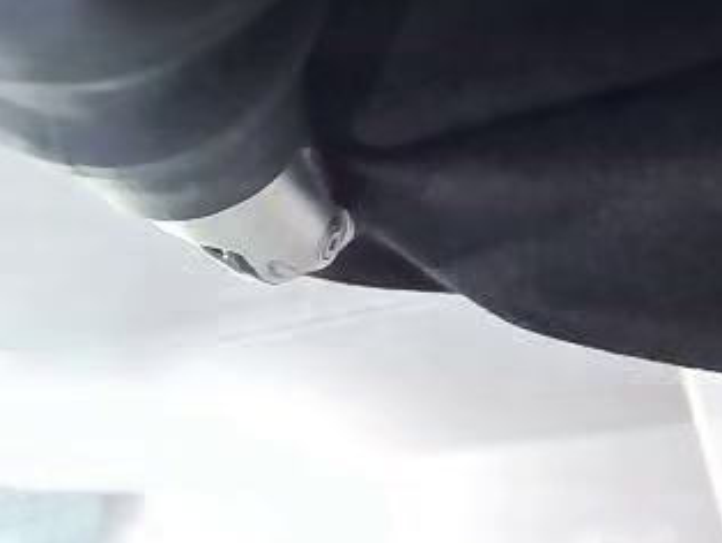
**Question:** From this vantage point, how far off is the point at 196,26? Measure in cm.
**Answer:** Roughly 7.1cm

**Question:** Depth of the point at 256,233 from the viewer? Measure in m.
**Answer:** Roughly 0.095m

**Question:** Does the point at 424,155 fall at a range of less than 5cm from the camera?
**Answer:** No

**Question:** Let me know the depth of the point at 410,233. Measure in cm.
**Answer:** Roughly 8.7cm

